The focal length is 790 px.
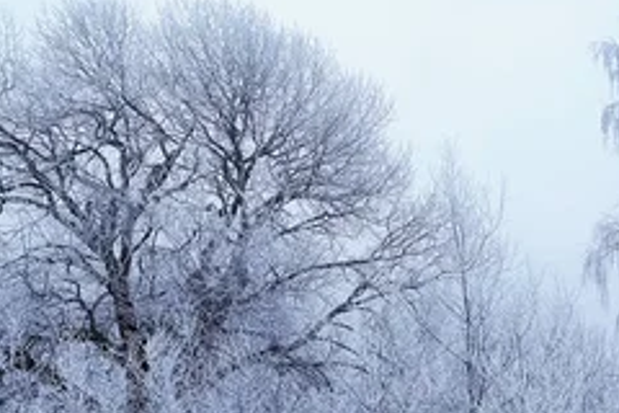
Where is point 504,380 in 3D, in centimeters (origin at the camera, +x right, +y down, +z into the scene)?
(330, 295, 1304)

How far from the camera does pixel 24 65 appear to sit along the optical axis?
17783mm

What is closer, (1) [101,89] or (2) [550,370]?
(2) [550,370]

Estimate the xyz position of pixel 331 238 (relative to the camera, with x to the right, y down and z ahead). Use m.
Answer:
(0.53, 0.78, 18.50)

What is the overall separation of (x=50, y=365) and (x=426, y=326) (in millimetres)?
7702

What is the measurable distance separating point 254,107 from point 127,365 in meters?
6.48

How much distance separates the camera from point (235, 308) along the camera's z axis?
17082 millimetres

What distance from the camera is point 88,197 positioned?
1758 cm

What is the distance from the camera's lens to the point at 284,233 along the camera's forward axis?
17861 mm

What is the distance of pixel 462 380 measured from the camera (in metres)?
15.4

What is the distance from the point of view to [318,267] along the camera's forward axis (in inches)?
692

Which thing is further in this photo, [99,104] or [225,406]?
[99,104]

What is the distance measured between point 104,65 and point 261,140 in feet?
12.4

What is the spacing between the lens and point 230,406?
1538cm

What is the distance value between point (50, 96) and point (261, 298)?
6240 millimetres

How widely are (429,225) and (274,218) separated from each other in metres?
3.50

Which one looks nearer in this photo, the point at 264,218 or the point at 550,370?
the point at 550,370

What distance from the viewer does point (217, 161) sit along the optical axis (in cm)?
1875

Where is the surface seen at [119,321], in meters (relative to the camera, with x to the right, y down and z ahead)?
(-4.07, 2.51, 17.23)

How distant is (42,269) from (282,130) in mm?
6036

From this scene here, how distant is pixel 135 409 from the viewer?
612 inches
